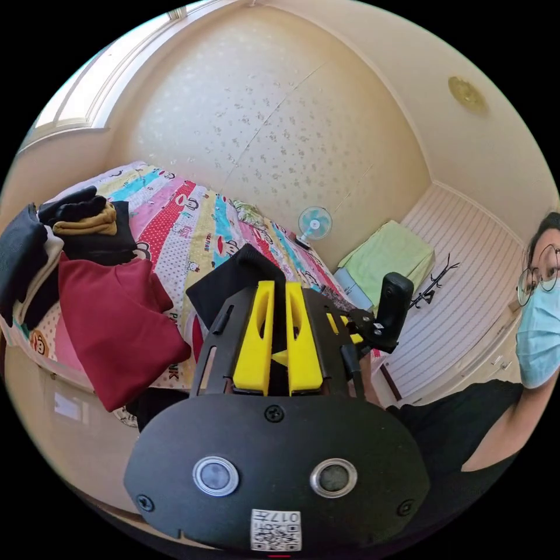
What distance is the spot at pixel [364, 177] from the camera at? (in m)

1.74 m

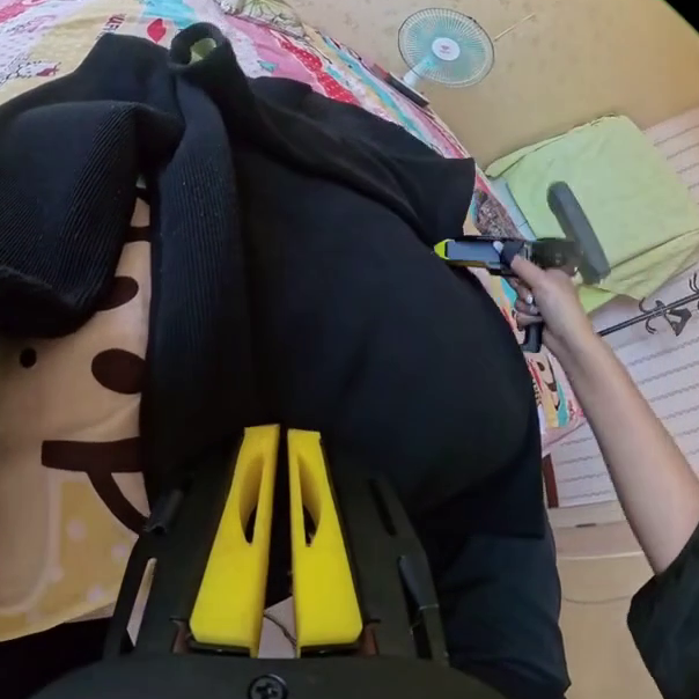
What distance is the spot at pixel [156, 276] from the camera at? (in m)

0.13 m

